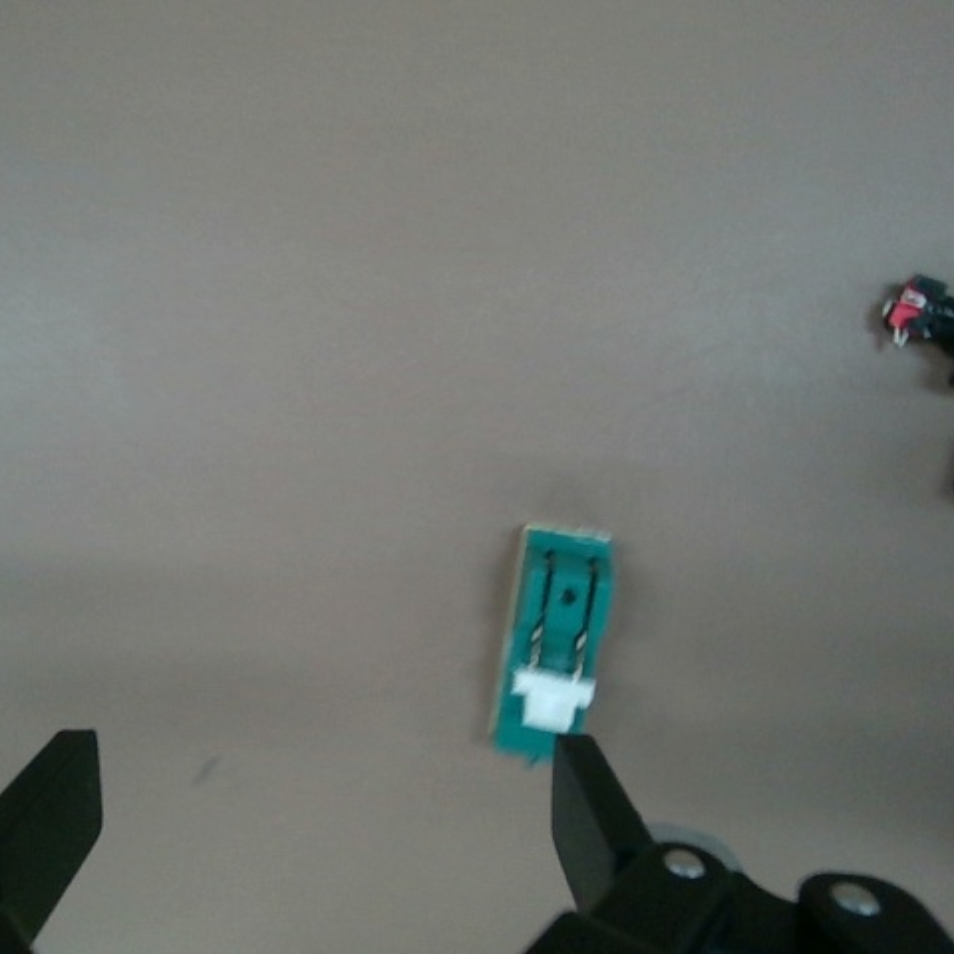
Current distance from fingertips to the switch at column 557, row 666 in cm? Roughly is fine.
About 25 cm
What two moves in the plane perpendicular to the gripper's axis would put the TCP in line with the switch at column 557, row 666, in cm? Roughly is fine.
Right 10 cm; down 5 cm
